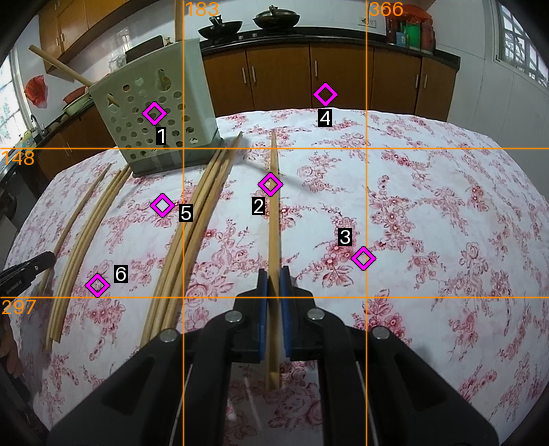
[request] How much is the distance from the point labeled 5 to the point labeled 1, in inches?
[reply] 3.9
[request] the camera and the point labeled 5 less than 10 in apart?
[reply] Yes
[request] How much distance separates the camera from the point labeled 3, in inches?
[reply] 5.3
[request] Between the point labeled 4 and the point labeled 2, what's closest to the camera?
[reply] point labeled 2
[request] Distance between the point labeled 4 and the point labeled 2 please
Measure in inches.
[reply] 51.2
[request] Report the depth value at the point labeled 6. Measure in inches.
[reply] 5.3
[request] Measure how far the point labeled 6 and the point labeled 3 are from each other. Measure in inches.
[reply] 8.8
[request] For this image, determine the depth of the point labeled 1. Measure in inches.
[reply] 6.9
